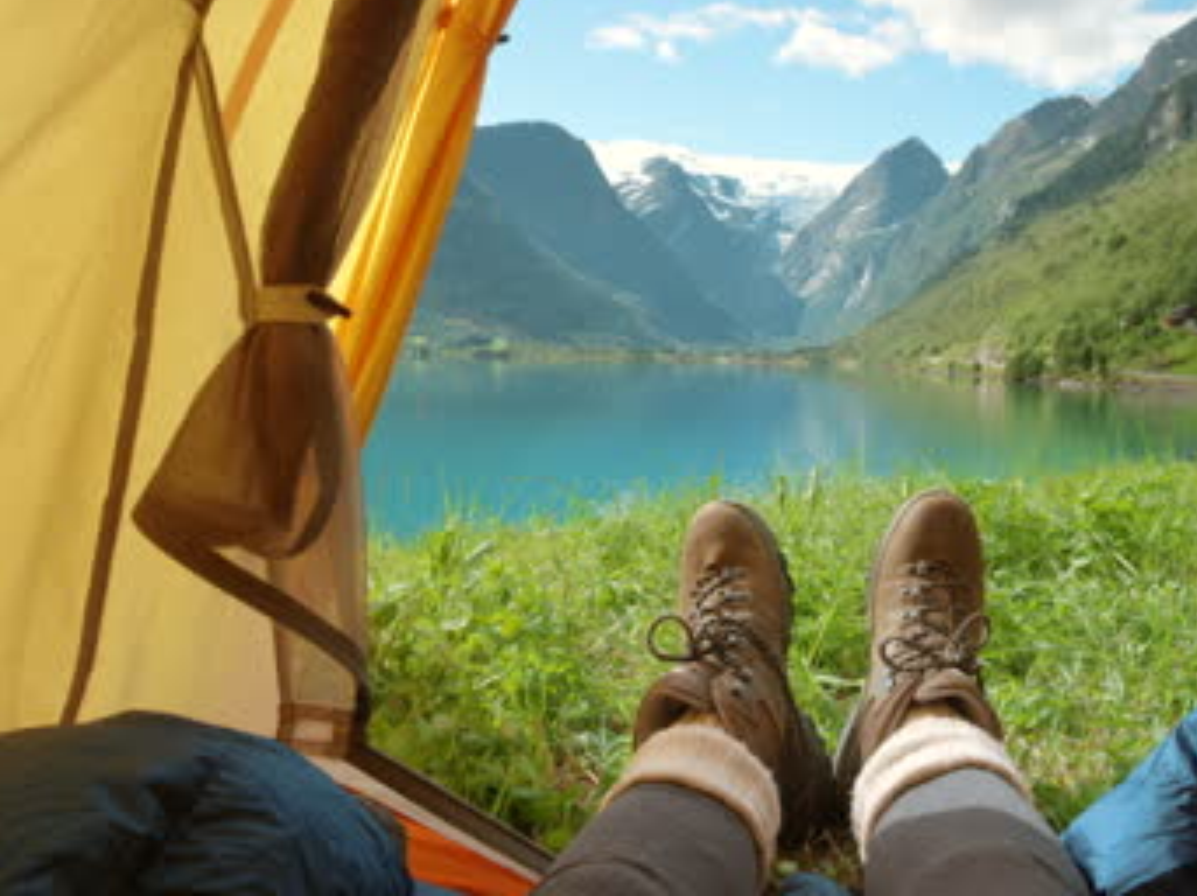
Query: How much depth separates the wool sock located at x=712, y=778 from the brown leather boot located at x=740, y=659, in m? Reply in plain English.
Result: Seen from the camera, the brown leather boot located at x=740, y=659 lies further off than the wool sock located at x=712, y=778 by about 0.231 metres.
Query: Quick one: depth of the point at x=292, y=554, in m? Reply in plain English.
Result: In this image, the depth of the point at x=292, y=554 is roughly 0.884 metres.
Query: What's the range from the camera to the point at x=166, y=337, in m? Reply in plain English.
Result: Relative to the camera, the point at x=166, y=337 sits at a depth of 0.884 metres.
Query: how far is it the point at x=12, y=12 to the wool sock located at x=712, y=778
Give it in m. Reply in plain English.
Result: The wool sock located at x=712, y=778 lies at a distance from the point at x=12, y=12 of about 0.693 metres.
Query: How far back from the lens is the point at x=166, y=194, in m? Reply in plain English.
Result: The point at x=166, y=194 has a depth from the camera of 0.870 metres.
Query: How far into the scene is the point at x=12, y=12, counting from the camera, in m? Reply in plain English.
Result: Looking through the camera, the point at x=12, y=12 is about 0.768 metres away.
